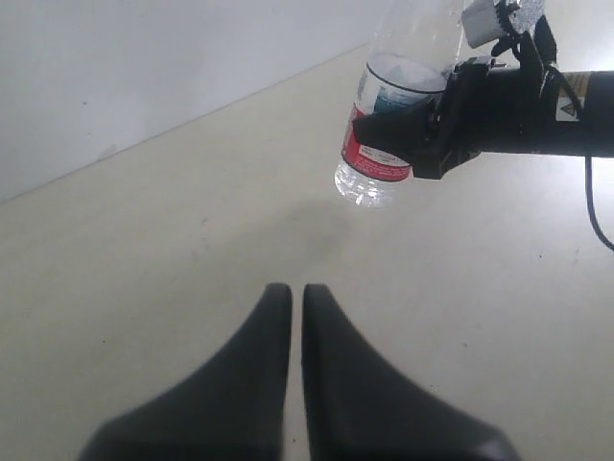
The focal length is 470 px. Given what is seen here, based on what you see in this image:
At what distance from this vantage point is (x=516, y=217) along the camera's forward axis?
0.497 metres

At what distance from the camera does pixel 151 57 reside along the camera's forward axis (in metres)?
0.431

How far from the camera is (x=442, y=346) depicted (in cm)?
37.9

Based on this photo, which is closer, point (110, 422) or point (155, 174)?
point (110, 422)

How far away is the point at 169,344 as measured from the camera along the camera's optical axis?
0.345 m

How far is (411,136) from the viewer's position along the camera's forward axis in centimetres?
31.7

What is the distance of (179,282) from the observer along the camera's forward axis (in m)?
0.381

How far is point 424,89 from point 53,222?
12.51 inches

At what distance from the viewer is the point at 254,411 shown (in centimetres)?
6.0

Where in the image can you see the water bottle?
[381,167]

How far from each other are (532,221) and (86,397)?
43.7 cm

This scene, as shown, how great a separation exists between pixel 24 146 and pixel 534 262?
0.467m

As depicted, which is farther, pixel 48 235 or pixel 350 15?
pixel 350 15

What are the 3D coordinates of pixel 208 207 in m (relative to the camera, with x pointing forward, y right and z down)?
(0.441, -0.090, -0.001)

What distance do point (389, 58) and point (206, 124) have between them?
0.262 m

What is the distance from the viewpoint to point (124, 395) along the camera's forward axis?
0.317 m

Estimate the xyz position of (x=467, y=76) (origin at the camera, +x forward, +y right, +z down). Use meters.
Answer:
(0.309, 0.106, -0.086)

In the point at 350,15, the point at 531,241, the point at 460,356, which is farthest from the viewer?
the point at 350,15
